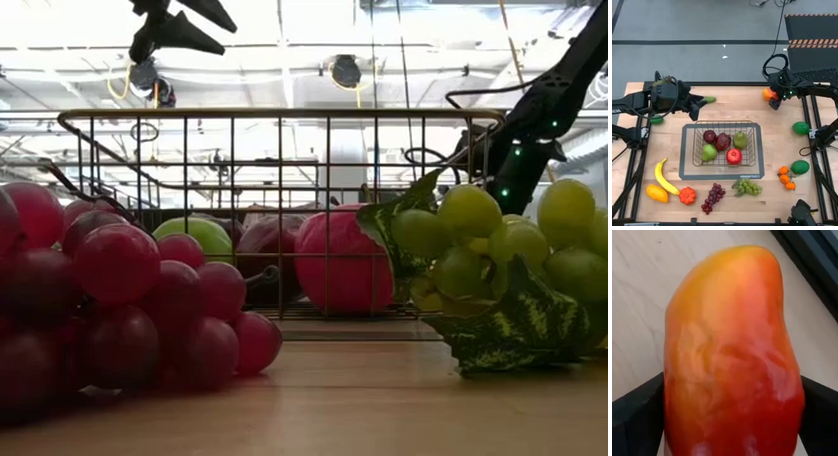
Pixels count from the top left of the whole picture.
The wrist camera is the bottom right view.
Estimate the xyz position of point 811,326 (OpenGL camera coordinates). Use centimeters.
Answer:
(5.8, 1.1, -14.4)

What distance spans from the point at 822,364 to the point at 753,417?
91 millimetres

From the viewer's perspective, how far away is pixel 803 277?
148mm

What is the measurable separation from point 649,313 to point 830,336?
0.12 m

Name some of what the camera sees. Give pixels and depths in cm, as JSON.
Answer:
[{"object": "orange-red mango", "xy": [732, 356], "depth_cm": 7.2}]

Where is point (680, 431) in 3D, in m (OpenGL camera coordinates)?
(-0.016, -0.032, -0.071)

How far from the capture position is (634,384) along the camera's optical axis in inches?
4.86

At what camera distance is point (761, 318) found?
0.08m

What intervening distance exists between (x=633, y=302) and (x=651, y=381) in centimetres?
6.8

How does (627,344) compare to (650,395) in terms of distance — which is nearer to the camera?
(650,395)

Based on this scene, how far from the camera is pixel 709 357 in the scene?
0.236 feet

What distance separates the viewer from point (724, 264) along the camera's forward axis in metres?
0.08

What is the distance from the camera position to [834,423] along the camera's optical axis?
0.231 ft

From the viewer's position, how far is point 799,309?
0.14 metres

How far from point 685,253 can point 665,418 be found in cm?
11.1

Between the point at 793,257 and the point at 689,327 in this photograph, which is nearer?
the point at 689,327

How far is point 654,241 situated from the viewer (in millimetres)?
138

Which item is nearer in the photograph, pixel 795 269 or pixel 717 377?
pixel 717 377
